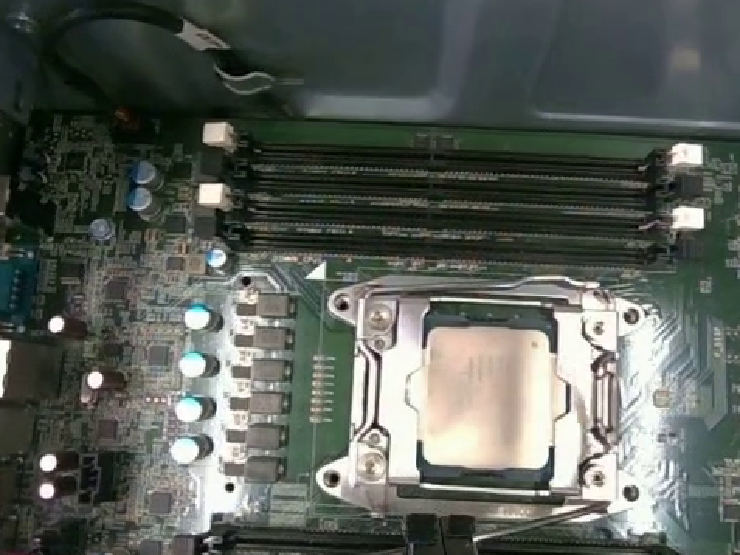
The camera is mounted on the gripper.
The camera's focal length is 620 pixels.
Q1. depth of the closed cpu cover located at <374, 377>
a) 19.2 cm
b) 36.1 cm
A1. a

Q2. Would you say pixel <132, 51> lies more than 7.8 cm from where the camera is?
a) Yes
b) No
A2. a

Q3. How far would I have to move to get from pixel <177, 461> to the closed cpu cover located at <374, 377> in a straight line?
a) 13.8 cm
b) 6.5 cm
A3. b

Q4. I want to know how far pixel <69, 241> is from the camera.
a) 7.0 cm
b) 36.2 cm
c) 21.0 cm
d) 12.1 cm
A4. c

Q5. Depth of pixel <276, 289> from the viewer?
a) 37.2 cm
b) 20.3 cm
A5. b

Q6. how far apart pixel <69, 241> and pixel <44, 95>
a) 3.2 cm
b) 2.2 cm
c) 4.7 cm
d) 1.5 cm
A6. c

